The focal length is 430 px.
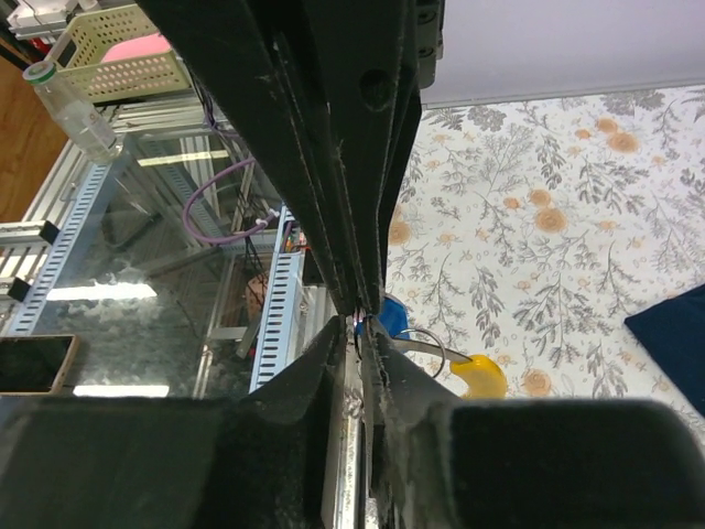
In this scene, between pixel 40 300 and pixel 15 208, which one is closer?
pixel 40 300

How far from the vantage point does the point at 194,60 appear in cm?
8.8

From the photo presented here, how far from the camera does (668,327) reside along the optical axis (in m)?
0.437

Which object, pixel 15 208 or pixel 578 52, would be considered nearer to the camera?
pixel 578 52

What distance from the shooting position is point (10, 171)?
1761 mm

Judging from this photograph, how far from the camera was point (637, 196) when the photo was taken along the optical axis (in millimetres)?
560

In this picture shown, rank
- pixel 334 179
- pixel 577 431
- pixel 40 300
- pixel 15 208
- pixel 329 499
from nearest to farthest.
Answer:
pixel 577 431 → pixel 329 499 → pixel 334 179 → pixel 40 300 → pixel 15 208

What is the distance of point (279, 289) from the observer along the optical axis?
56.8 cm

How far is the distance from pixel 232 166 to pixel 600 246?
55.5 cm

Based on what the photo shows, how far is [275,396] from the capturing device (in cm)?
7.9

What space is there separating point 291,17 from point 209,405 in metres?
0.080

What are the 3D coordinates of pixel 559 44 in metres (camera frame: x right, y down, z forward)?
(0.323, -0.358, 0.680)

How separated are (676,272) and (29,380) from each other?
798 millimetres

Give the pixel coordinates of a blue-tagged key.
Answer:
(392, 321)

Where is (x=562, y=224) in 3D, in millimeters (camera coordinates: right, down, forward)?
(267, -59, 555)

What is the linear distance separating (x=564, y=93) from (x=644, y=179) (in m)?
0.228

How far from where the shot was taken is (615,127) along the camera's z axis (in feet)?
2.066

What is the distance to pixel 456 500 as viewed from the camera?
0.030 m
